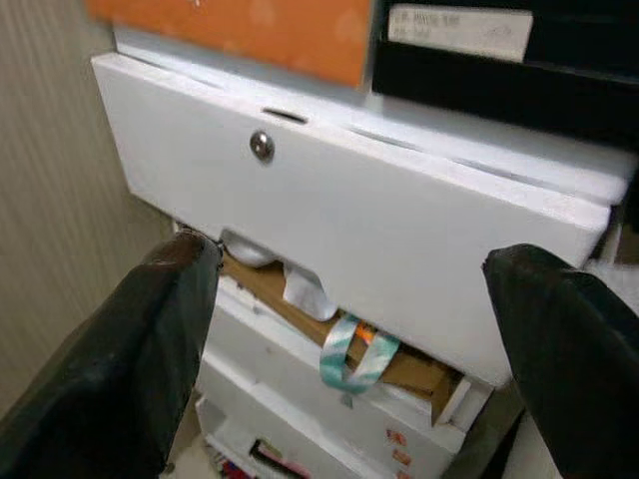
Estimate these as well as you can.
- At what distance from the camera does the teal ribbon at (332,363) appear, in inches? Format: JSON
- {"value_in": 14.6}
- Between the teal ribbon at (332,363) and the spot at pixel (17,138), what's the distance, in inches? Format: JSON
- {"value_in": 12.8}
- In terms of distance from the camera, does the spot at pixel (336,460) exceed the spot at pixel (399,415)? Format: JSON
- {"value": true}
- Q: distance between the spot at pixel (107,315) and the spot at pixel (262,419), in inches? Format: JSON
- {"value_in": 22.4}
